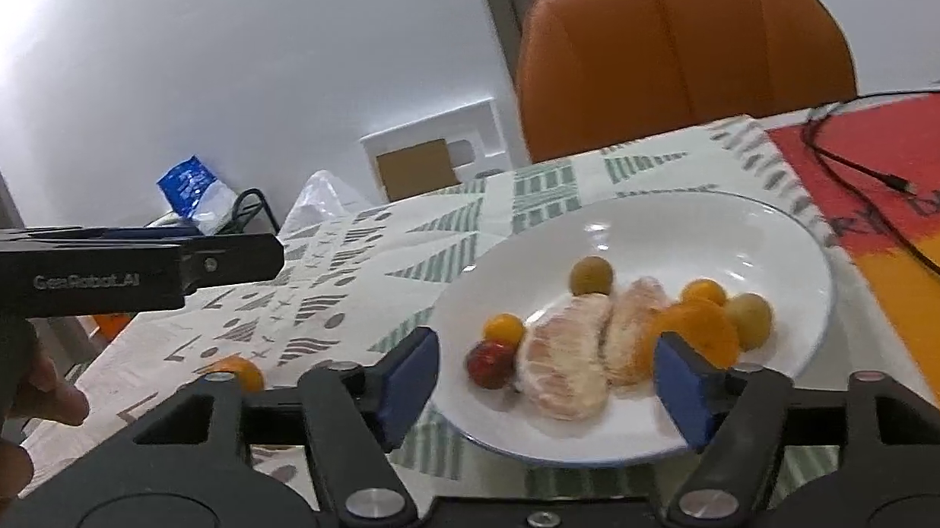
[request] Checking: how far is the dark red fruit at (490, 362) from the olive-green round fruit at (748, 311)?
[reply] about 12.5 cm
[request] For a 1 cm opening, is the dark red fruit at (490, 362) narrow enough?
[reply] no
[request] I want to know how far the white plate at (677, 239) is from the small orange fruit at (503, 328).
[reply] about 11.5 cm
